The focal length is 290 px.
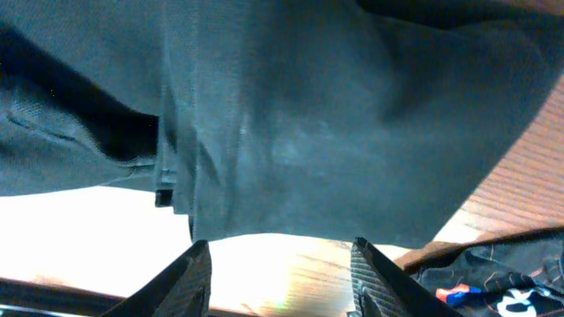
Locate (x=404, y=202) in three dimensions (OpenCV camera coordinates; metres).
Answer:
(0.087, 0.032, 0.197)

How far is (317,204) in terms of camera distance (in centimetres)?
19.6

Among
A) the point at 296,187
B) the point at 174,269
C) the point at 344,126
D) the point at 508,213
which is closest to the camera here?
the point at 174,269

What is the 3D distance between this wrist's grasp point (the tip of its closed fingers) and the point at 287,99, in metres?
0.082

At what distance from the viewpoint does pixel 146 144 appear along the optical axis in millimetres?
161

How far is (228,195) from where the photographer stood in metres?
0.175

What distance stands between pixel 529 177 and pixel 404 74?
5.13 inches

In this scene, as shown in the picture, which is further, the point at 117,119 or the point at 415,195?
the point at 415,195

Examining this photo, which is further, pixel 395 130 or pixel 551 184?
pixel 551 184

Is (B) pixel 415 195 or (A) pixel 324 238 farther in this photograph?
(A) pixel 324 238

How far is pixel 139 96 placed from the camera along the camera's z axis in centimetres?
15.0

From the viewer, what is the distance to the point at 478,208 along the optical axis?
0.208 metres

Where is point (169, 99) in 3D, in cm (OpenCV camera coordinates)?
(-5.7, -3.0, 14.8)

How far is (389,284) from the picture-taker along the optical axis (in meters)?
0.064

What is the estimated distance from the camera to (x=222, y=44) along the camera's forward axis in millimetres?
129

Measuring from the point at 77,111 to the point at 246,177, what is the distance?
0.095m

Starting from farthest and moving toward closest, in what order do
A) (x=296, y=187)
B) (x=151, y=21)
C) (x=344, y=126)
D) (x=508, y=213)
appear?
(x=508, y=213) > (x=296, y=187) > (x=344, y=126) > (x=151, y=21)

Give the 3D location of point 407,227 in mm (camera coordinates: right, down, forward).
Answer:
(96, 53, 214)

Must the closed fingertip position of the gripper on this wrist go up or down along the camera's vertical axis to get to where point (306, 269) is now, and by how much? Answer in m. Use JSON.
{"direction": "down", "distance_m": 0.067}

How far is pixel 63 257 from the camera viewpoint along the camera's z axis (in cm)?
24.3

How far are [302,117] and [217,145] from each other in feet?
0.161

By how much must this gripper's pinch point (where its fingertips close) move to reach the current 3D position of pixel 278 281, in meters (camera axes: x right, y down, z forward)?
(-0.001, 0.082, 0.173)

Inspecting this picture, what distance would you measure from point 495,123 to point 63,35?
22.4cm

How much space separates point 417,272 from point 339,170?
150 millimetres

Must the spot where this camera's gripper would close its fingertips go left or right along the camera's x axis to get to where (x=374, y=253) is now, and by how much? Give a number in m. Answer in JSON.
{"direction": "right", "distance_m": 0.027}

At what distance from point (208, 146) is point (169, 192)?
0.046 meters

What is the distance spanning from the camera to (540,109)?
0.513ft
